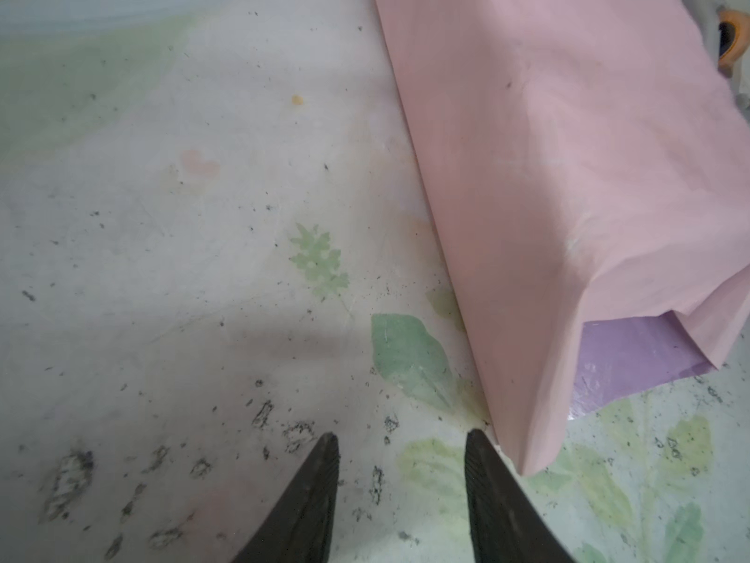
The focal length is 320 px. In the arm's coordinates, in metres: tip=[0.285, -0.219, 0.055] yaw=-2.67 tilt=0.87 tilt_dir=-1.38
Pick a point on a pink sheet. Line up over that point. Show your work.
Pink sheet: pixel (613, 200)
Where the gripper would land: (368, 437)
Gap right in the picture ~ 0.055 m
Gap up in the picture ~ 0.068 m
Picture right, in the arm's axes = (cos(yaw), sin(yaw)) = (cos(-2.67), sin(-2.67)) = (-0.891, -0.454)
Picture up, in the arm's axes = (-sin(yaw), cos(yaw)) = (0.454, -0.891)
Move = gap right * picture right + gap up * picture up = 0.055 * (-0.891, -0.454) + 0.068 * (0.454, -0.891) = (-0.018, -0.086) m
Goal = tip + move = (0.285, -0.219) + (-0.018, -0.086) = (0.267, -0.305) m
Length of the move = sqrt((-0.018)**2 + (-0.086)**2) = 0.088 m
Lined up already (within 0.02 m)? 0.088 >= 0.02, so no
